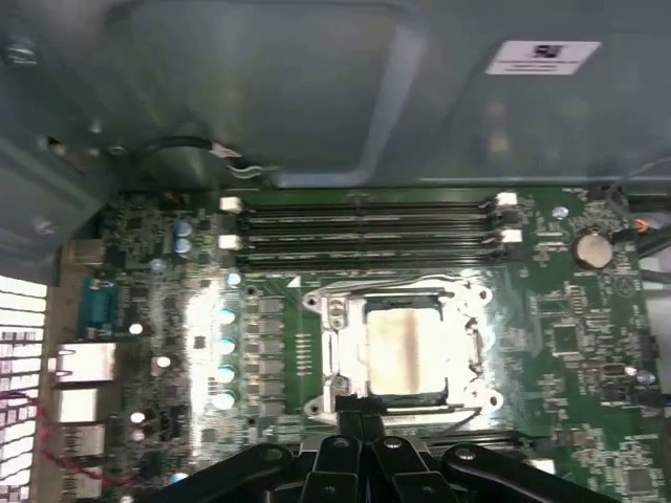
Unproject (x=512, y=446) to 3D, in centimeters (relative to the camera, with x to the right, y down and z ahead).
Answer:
(9.2, 9.9, 21.3)

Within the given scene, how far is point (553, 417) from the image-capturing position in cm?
22.2

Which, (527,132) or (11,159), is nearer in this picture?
(11,159)

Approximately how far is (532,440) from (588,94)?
0.526 feet

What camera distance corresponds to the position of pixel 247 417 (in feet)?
0.699

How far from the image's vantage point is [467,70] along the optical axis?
14.1 cm

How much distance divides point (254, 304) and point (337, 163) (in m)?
0.087

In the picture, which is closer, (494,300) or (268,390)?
(268,390)

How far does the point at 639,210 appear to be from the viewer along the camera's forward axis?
0.265 m

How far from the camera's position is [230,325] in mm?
221

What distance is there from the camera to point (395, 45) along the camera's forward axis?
0.420 ft

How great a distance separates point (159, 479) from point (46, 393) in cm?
6.9

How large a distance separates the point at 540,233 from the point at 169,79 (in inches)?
8.25

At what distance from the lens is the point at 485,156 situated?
21.0 cm

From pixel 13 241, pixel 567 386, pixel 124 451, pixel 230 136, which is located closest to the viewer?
pixel 13 241

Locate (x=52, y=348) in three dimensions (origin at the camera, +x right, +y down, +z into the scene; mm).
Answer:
(-127, 41, 185)

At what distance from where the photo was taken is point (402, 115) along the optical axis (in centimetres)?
16.9
